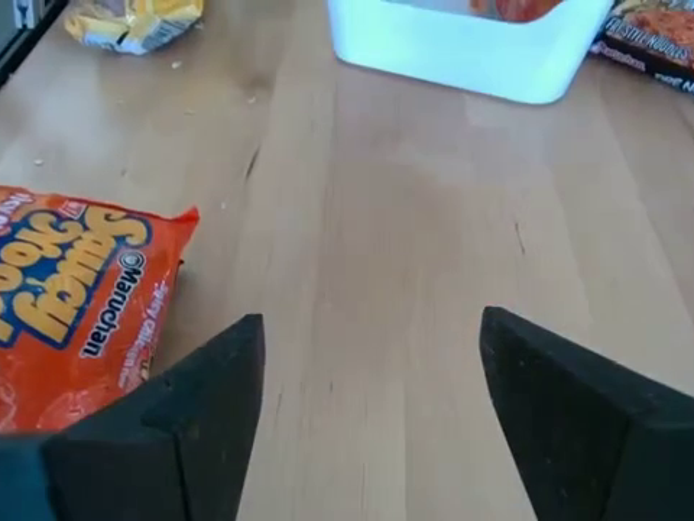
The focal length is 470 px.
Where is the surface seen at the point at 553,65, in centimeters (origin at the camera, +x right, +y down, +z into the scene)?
(13.2, -12.5, 30.7)

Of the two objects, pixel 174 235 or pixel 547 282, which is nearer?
pixel 174 235

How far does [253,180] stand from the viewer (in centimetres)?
30.0

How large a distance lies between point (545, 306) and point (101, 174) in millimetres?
286

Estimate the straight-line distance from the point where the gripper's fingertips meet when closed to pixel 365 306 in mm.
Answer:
136

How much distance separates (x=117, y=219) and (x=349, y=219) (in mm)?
128

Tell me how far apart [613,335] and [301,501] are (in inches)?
6.56

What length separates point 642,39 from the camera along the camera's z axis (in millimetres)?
329

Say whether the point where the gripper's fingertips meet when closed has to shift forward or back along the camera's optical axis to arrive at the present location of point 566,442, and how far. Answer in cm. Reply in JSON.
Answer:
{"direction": "back", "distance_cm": 3.5}

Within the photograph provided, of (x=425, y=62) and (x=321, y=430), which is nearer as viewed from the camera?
(x=321, y=430)

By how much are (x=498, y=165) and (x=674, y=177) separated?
0.104m

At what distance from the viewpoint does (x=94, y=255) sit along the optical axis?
0.191m

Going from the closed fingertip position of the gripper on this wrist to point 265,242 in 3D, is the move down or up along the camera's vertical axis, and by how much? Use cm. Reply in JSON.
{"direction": "up", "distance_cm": 2.9}

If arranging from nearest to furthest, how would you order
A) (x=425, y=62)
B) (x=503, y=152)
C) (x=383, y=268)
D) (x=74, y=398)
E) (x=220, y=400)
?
1. (x=220, y=400)
2. (x=74, y=398)
3. (x=383, y=268)
4. (x=503, y=152)
5. (x=425, y=62)

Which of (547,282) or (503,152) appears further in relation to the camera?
(503,152)

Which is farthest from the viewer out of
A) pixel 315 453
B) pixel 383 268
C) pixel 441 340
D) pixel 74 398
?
pixel 383 268

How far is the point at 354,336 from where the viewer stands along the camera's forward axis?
0.236 m

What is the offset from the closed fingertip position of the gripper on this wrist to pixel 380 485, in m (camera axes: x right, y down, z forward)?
(0.010, 0.076, 0.087)

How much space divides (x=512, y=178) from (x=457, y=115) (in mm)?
68

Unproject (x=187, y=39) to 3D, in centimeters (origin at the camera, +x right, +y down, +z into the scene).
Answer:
(-14.0, -19.3, 40.0)

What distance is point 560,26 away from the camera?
0.950 feet

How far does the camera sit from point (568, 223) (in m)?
0.274

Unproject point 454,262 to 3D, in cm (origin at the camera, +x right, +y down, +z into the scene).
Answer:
(5.9, 0.1, 26.0)

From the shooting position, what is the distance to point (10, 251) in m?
0.178

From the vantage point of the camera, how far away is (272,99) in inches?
13.70

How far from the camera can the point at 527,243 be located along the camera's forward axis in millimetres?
266

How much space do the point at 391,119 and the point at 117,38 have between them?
0.764 feet
